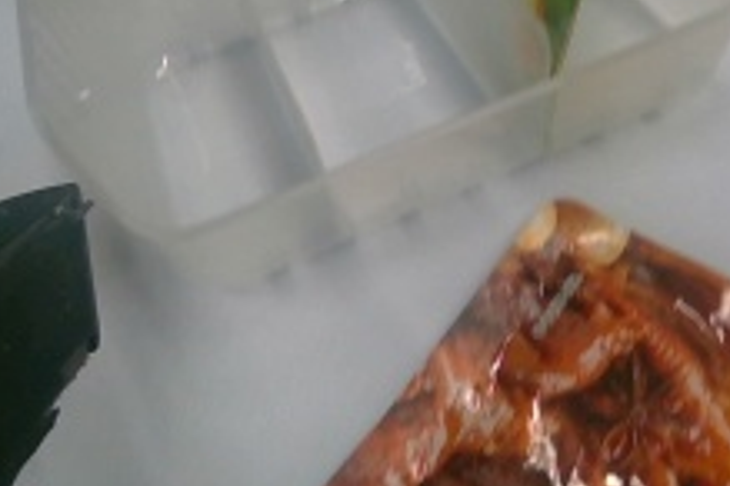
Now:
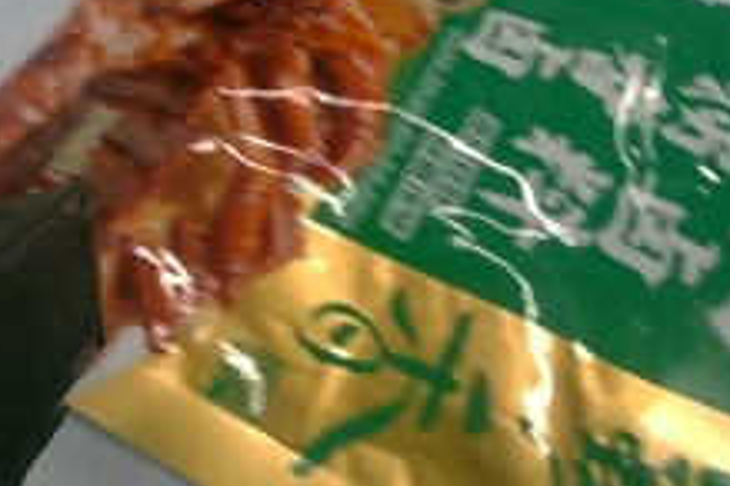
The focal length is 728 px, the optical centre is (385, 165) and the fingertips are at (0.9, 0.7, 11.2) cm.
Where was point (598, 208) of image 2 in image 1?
out of view
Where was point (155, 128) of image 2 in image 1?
out of view
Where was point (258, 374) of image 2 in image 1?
out of view
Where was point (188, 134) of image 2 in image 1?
out of view
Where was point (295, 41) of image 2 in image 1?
[661, 457]
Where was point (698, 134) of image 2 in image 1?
out of view
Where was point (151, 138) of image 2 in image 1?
out of view
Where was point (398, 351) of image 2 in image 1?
out of view
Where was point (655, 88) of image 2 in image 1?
out of view
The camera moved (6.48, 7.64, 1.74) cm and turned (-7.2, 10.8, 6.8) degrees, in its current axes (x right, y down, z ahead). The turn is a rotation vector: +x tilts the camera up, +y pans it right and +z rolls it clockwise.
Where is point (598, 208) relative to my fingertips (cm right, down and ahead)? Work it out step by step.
In image 1: out of view, so can't triangulate
Depth by eye ~ 16.3 cm
Right of the camera = (x - centre x) * depth / focal length = (598 - 385) * 16.3 / 728 = 4.8 cm
Down from the camera = (y - centre y) * depth / focal length = (208 - 165) * 16.3 / 728 = 1.0 cm
Offset = (right, down, depth) - fingertips = (4.8, 1.0, 16.3) - (0.9, 0.7, 11.2) = (3.9, 0.3, 5.1) cm
Between the fingers? no
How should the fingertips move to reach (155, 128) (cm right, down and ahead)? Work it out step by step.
In image 1: out of view, so can't triangulate
Depth by eye ~ 17.8 cm
Right of the camera = (x - centre x) * depth / focal length = (155 - 385) * 17.8 / 728 = -5.6 cm
Down from the camera = (y - centre y) * depth / focal length = (128 - 165) * 17.8 / 728 = -0.9 cm
Offset = (right, down, depth) - fingertips = (-5.6, -0.9, 17.8) - (0.9, 0.7, 11.2) = (-6.5, -1.6, 6.6) cm
Between the fingers? no
